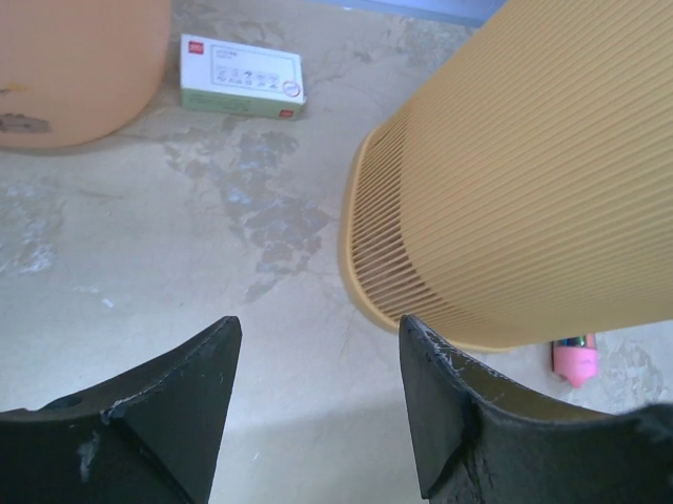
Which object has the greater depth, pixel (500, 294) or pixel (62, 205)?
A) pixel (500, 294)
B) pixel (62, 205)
B
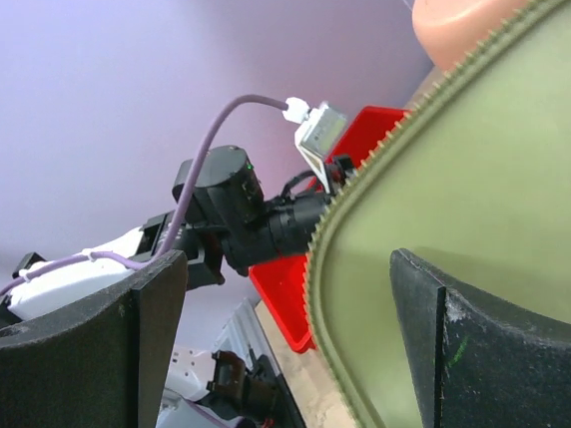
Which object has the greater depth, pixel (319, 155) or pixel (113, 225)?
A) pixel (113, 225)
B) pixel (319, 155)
A
